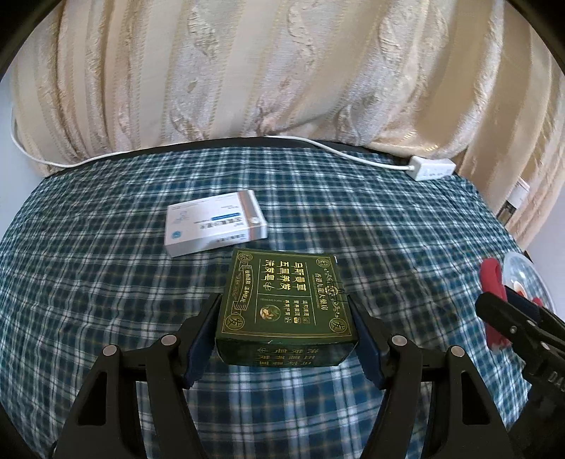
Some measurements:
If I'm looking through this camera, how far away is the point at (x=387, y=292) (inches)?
7.5in
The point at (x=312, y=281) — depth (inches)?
4.5in
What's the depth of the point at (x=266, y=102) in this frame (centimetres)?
34.4cm
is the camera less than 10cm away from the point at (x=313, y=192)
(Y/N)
N
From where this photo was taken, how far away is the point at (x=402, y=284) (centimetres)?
19.9cm
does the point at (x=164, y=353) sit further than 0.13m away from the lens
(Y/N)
N
